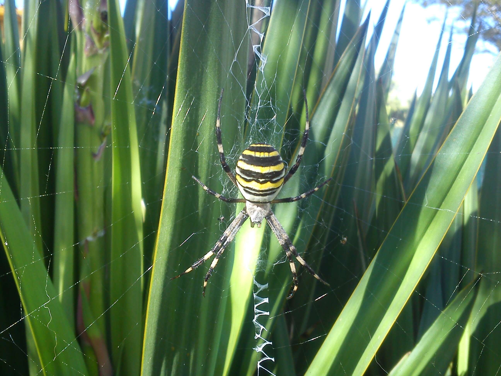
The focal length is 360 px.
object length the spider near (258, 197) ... 2in.
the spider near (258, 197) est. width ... 1in.
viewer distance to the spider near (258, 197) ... 3in.
